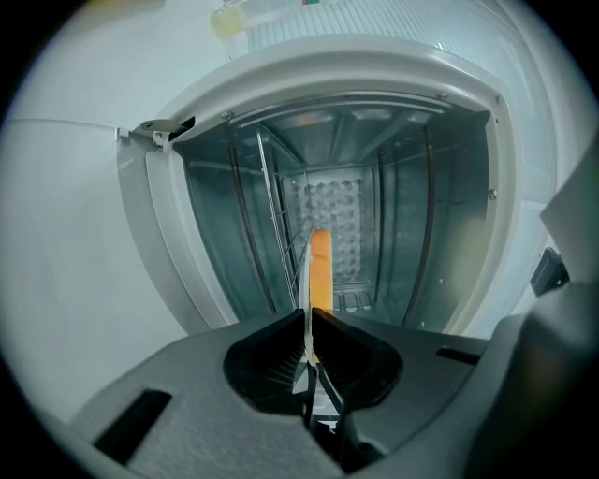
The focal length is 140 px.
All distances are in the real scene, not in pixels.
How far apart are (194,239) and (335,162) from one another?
0.771ft

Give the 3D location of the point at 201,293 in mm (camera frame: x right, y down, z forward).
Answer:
(-88, 47, 103)

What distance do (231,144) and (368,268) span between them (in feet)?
1.143

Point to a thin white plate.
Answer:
[306, 281]

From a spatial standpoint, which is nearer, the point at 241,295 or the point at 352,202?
the point at 241,295

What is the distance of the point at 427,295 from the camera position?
0.413ft

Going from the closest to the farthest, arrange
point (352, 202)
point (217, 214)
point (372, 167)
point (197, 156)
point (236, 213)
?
point (197, 156) → point (217, 214) → point (236, 213) → point (372, 167) → point (352, 202)

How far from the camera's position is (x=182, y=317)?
0.092 meters

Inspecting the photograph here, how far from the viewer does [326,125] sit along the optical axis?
86mm

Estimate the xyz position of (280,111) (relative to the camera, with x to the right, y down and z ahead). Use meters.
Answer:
(-0.013, -0.072, 0.063)

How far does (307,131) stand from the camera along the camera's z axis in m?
0.092

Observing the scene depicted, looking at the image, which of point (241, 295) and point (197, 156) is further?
point (241, 295)

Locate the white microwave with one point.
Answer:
(373, 103)

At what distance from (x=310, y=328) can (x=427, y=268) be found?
5.36 inches

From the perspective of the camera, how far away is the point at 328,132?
98 millimetres

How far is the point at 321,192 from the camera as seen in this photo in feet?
0.915

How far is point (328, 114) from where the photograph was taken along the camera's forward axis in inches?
2.80

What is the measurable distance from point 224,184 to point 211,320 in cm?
13.2

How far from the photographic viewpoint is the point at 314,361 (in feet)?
0.325
